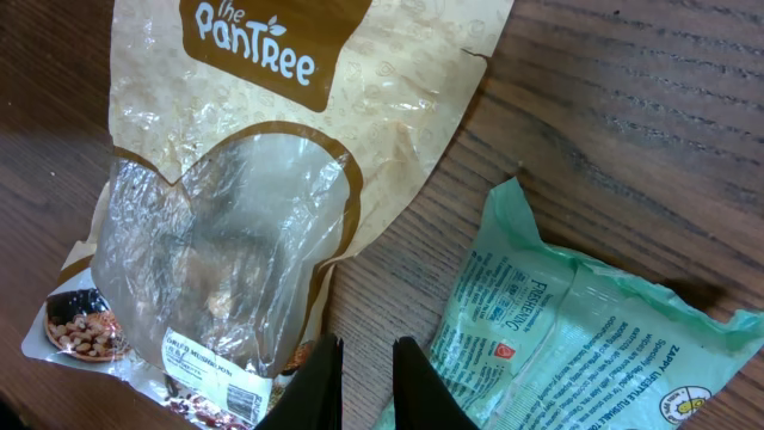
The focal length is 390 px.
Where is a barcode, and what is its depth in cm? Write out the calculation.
Location: (242, 400)
Edge pixels: (227, 398), (259, 410)
Size in pixels = √((259 − 227)² + (410 − 398)²) = 34 px
Physical size ≈ 1.4 cm
Distance = focal length × physical size ÷ size in pixels = 390 × 1.4 ÷ 34 = 16.1 cm
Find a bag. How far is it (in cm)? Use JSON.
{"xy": [288, 103], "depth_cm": 14.2}
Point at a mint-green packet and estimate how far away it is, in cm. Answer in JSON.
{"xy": [574, 348], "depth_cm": 10.6}
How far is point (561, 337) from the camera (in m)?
0.107
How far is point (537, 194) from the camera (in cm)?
12.8
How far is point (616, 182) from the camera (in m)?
0.119
